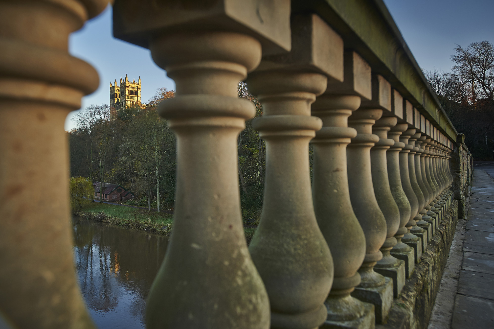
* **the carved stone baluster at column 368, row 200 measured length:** 76 centimetres
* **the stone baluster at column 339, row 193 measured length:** 81 centimetres
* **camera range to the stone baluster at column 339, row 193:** 129 centimetres
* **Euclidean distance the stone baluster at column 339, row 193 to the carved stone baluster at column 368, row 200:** 12 centimetres
